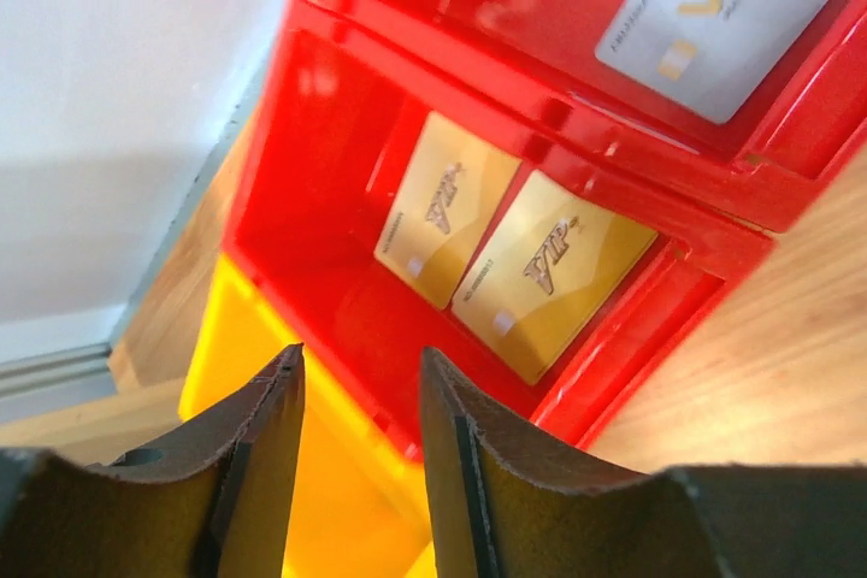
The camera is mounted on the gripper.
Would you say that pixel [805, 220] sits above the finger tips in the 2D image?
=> yes
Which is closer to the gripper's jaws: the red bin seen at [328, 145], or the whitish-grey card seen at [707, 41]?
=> red bin
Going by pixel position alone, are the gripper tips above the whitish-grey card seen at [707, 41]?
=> no
